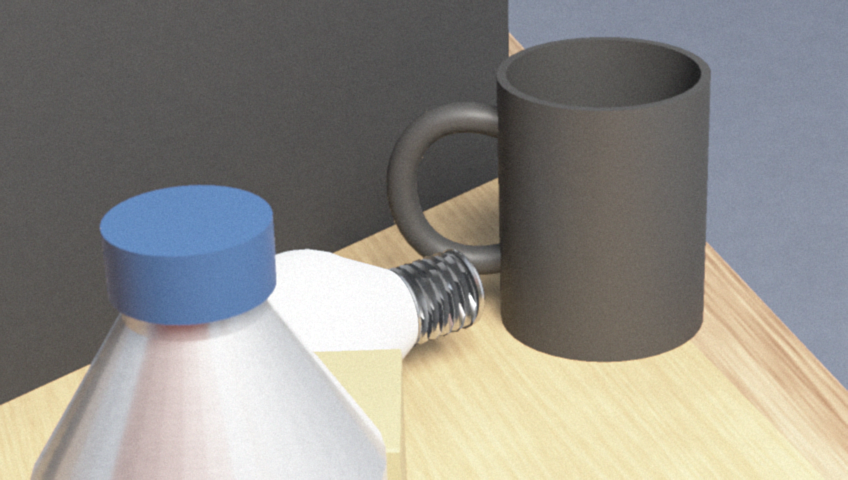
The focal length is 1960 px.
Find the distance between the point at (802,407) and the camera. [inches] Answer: 23.6
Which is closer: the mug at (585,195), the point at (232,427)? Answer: point at (232,427)
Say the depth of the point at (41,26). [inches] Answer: 23.2
